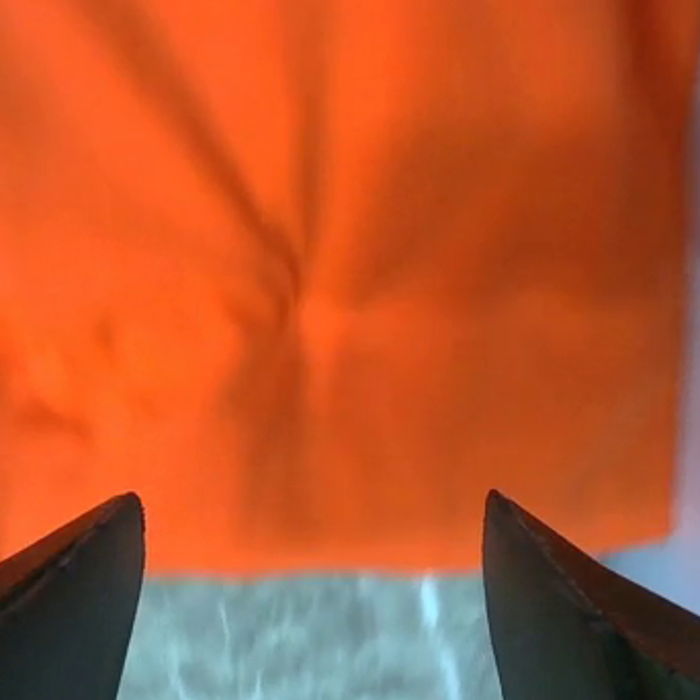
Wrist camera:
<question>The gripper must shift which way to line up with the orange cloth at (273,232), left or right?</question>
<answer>left</answer>
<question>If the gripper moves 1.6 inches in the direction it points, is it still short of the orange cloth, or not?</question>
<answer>yes</answer>
